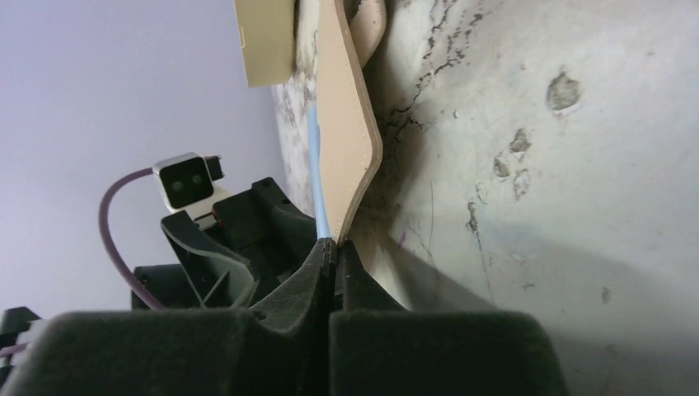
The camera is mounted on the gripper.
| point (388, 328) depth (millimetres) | 32 |
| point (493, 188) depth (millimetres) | 73 |
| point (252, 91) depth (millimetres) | 775 |
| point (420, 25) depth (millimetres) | 90 |
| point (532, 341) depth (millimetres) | 31 |
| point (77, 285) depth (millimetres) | 741 |
